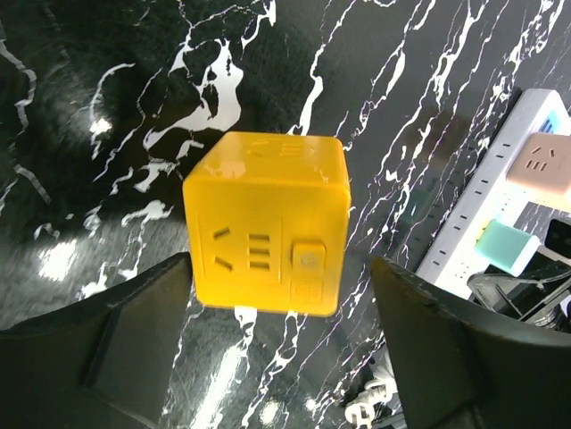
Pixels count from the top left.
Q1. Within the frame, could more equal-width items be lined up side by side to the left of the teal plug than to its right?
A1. yes

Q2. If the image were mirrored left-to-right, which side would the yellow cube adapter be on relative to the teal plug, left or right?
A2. right

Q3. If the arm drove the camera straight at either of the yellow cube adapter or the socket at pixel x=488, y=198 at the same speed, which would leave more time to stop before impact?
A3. the socket

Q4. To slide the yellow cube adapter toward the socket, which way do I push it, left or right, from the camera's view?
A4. right

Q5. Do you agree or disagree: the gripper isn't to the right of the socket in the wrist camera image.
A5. agree

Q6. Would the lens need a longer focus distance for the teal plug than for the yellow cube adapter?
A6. yes

